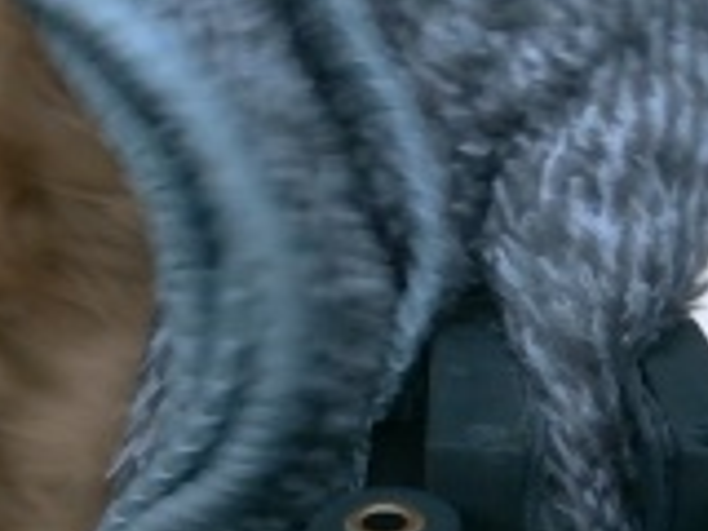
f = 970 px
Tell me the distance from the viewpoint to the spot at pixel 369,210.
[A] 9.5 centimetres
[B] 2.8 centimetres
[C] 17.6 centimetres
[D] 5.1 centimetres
A

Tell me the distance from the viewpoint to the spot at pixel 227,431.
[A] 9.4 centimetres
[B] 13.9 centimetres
A

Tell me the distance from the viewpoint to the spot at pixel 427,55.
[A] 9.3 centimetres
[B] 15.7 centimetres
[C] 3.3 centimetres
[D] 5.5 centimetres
A

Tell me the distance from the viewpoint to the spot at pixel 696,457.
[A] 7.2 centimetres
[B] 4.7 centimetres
A

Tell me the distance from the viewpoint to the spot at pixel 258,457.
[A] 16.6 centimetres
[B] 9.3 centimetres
B

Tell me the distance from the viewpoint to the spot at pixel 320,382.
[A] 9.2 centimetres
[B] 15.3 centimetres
A

